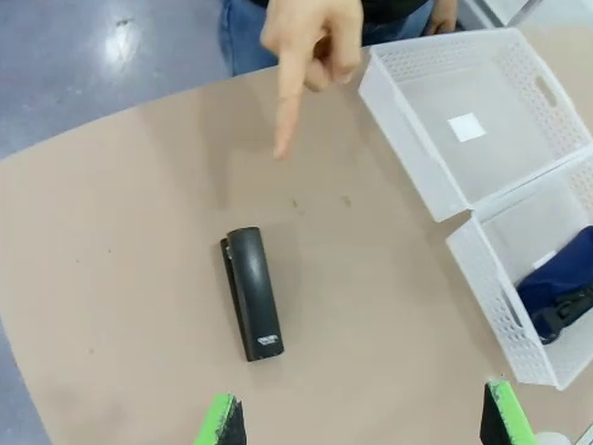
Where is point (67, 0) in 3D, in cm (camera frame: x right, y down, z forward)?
(-97.4, -94.7, 154.8)

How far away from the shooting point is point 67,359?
13.78 inches

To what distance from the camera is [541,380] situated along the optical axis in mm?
402

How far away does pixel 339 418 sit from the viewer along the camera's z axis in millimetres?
391

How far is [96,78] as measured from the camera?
145.5 cm

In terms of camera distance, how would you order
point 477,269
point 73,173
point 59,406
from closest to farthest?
point 59,406 < point 73,173 < point 477,269

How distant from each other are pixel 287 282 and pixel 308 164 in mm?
133

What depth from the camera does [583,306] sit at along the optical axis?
40.4 centimetres

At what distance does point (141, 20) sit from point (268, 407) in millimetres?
1655

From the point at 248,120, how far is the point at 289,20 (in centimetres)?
17.4

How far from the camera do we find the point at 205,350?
385 mm

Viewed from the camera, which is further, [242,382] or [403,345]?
[403,345]

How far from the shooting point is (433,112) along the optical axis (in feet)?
1.813

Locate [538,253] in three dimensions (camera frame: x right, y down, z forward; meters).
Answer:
(0.314, 0.035, 0.520)

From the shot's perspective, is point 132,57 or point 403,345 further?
point 132,57

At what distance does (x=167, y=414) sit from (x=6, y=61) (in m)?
1.663

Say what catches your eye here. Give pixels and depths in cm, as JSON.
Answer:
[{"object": "table", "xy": [100, 260], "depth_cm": 38.9}, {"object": "stapler", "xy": [253, 295], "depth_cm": 36.5}]

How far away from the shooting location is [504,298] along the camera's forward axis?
42.3 cm
